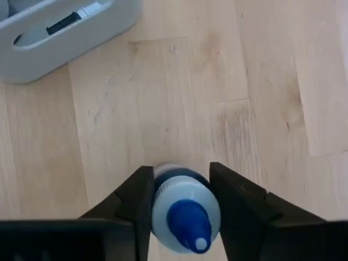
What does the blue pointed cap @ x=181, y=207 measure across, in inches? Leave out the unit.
0.7
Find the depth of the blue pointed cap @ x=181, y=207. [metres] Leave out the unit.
0.076
